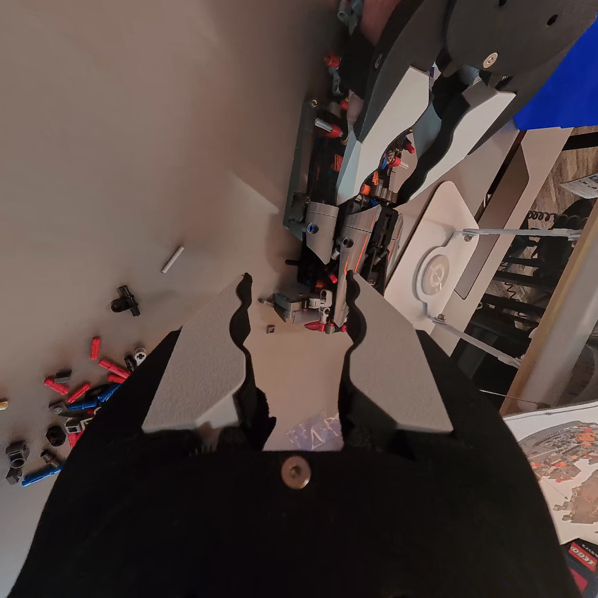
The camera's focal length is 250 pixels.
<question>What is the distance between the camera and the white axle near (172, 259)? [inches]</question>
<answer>Maybe 7.4 in.</answer>
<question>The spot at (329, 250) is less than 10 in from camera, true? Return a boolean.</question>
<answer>true</answer>
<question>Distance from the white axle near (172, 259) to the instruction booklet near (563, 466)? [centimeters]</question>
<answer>approx 41.6 cm</answer>
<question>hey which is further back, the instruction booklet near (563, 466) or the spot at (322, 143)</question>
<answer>I think the instruction booklet near (563, 466).</answer>
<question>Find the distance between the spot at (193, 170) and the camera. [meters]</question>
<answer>Around 0.182 m.</answer>
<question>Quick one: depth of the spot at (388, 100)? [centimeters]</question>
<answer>About 13.4 cm.</answer>
